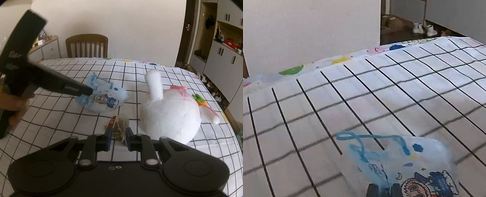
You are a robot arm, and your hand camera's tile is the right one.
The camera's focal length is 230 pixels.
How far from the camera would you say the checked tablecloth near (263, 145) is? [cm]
22.3
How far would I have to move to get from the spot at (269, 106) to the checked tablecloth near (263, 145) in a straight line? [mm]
68
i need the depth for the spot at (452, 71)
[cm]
34.0
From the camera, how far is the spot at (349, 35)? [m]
1.148
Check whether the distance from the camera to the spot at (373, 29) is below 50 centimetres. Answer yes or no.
No.
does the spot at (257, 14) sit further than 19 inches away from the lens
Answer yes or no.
Yes.
